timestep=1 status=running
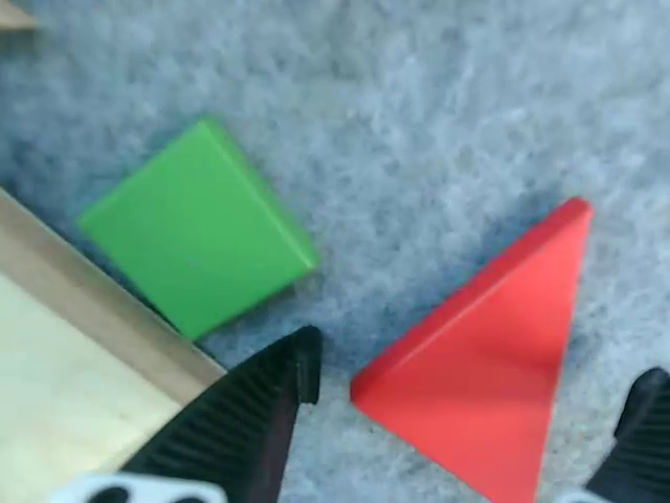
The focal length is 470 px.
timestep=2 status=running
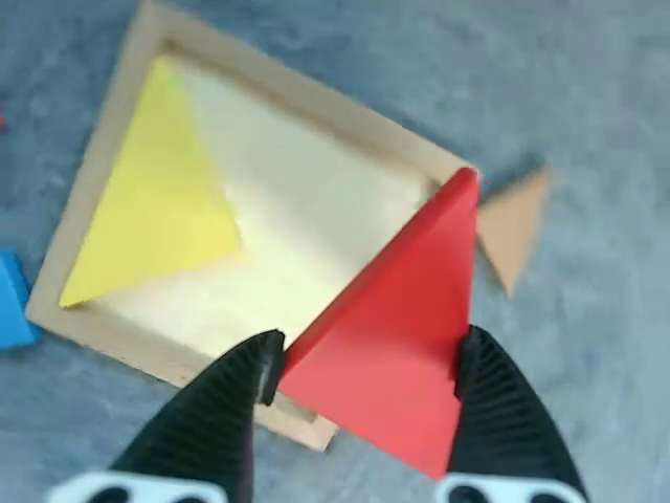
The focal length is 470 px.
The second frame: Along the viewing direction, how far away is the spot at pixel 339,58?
159 millimetres

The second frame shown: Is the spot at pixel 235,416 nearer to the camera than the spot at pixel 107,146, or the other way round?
the spot at pixel 235,416

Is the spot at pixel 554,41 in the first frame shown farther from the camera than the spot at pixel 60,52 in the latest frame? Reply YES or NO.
NO

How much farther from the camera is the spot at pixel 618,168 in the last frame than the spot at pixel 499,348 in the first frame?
66 millimetres

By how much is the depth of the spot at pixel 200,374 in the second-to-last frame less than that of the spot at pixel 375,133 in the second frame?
47 millimetres

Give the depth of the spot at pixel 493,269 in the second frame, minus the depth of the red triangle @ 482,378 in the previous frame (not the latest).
71 millimetres

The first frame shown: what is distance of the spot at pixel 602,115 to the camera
91 millimetres

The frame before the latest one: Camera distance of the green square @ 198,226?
92 millimetres

